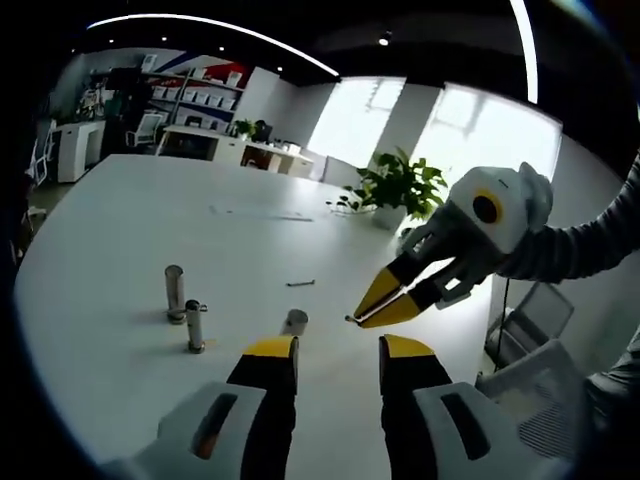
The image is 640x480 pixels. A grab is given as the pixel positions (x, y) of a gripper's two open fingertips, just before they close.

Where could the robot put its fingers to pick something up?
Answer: [[179, 347], [210, 306]]

